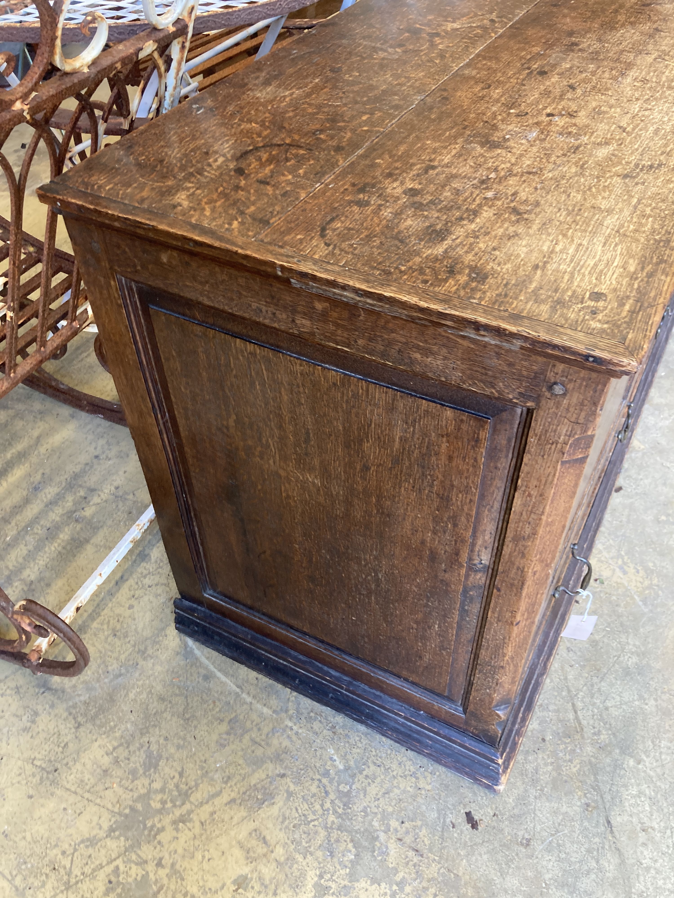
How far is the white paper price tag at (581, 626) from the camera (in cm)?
140.6
